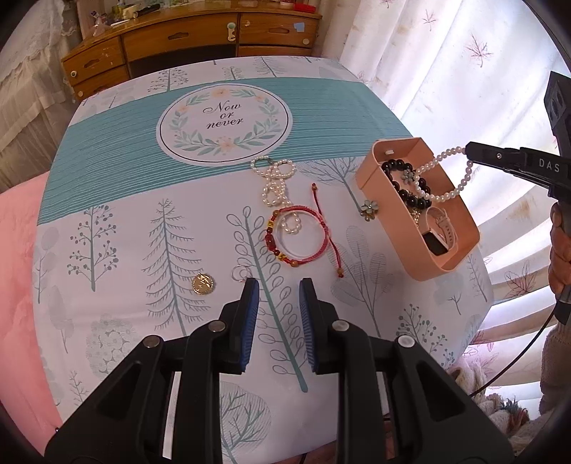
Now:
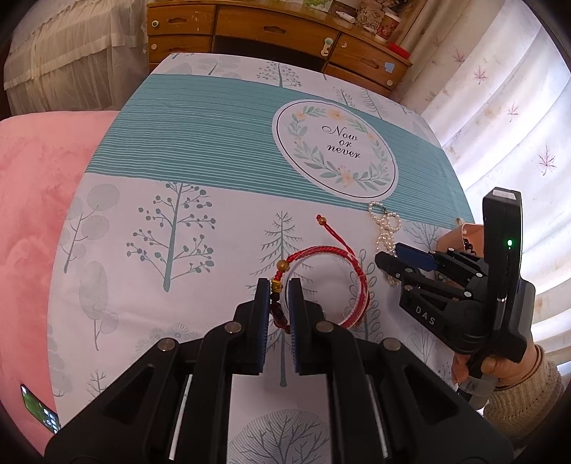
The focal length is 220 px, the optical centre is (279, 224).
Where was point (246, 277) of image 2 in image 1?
[141, 262]
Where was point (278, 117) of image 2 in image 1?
[162, 120]
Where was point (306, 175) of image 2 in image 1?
[184, 160]
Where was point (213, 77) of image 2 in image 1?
[112, 108]
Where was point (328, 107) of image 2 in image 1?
[212, 90]
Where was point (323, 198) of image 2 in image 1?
[201, 173]
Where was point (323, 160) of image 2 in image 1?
[201, 139]
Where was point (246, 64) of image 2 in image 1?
[140, 83]
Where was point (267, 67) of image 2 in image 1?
[158, 78]
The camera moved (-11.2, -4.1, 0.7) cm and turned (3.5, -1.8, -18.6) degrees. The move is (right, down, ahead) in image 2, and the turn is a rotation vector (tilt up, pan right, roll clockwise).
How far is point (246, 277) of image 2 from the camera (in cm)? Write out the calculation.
Match in image 1: (141, 262)
Lens distortion: too large to triangulate
Estimated depth: about 18.4 cm
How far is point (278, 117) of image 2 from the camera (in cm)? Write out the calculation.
Match in image 1: (162, 120)
Lens distortion: too large to triangulate
Estimated depth: about 28.5 cm
